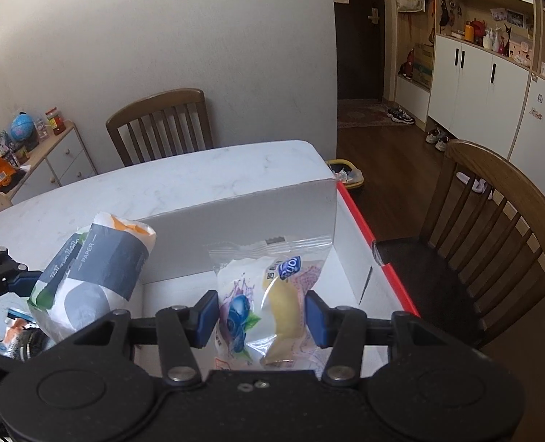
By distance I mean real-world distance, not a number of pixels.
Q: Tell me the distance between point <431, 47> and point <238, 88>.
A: Around 1888 mm.
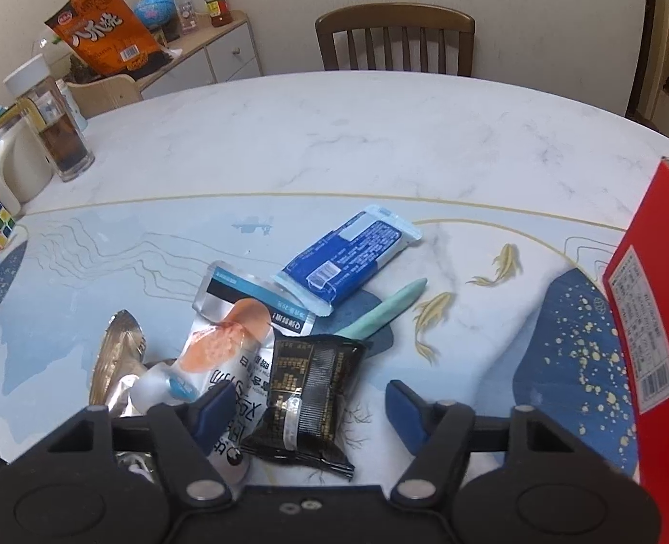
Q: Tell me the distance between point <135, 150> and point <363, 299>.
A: Around 396 mm.
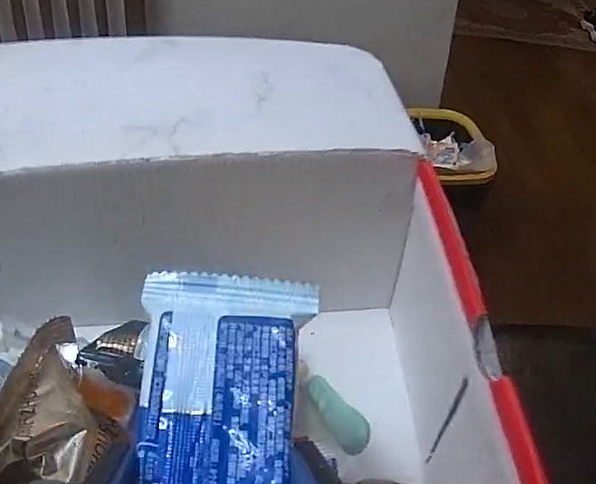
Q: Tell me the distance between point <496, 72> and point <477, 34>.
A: Around 260 mm.
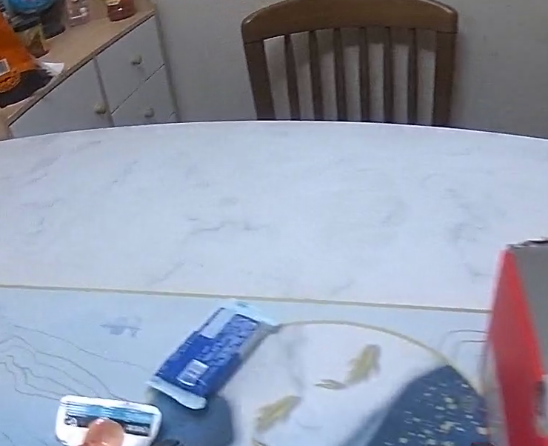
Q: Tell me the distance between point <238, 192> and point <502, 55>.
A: Around 858 mm.
